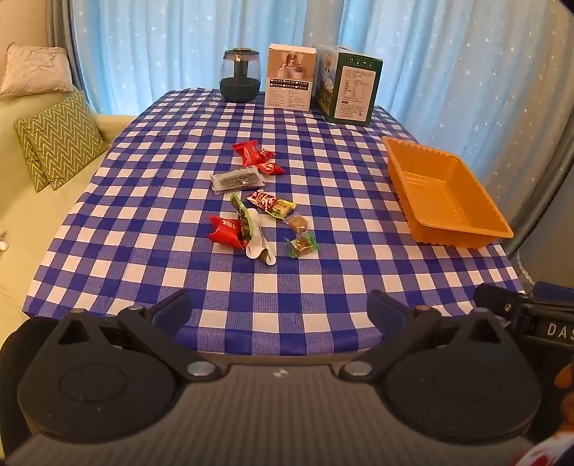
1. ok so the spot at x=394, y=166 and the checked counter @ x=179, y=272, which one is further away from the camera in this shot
spot at x=394, y=166
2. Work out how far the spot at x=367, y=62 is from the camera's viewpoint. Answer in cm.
56.3
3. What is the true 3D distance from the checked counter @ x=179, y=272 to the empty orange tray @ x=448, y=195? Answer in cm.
54.5
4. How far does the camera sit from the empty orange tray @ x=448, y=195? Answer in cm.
49.9
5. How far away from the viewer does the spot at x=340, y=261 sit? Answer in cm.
35.0
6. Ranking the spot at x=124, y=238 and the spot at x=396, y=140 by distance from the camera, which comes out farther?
spot at x=396, y=140
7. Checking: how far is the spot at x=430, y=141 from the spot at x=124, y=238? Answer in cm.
112.4
